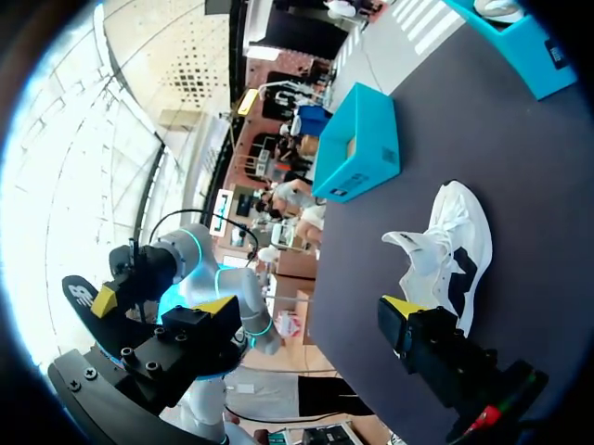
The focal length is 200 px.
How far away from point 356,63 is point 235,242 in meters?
6.179

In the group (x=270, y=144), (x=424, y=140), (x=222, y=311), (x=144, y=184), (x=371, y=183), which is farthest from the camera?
(x=270, y=144)

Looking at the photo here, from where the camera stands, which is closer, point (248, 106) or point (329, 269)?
point (329, 269)

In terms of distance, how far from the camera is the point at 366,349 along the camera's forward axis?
17.81 inches

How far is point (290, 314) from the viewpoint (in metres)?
2.243

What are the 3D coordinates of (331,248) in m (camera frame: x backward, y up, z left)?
(-0.851, -0.091, -0.096)

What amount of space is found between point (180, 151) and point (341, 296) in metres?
6.553

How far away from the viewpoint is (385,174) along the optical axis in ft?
1.621

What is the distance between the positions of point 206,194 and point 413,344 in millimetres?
7146

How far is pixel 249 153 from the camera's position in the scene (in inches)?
253.96

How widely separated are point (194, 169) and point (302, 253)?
4648 millimetres

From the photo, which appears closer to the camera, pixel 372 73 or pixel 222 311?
pixel 222 311

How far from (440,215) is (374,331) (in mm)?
349

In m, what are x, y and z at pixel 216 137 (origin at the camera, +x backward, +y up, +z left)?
(-5.832, 3.203, 3.293)

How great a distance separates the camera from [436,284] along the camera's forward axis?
19.8 cm

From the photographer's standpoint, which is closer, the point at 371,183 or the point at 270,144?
the point at 371,183

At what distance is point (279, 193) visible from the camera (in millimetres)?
2057

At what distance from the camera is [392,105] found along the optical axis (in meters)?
0.502

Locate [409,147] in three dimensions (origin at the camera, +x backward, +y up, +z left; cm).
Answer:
(-43.2, 20.9, -26.0)

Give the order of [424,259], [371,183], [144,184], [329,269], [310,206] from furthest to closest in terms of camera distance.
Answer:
[144,184]
[310,206]
[329,269]
[371,183]
[424,259]

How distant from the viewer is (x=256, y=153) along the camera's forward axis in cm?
646.1

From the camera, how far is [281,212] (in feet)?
7.280

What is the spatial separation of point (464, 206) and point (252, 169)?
700.8cm
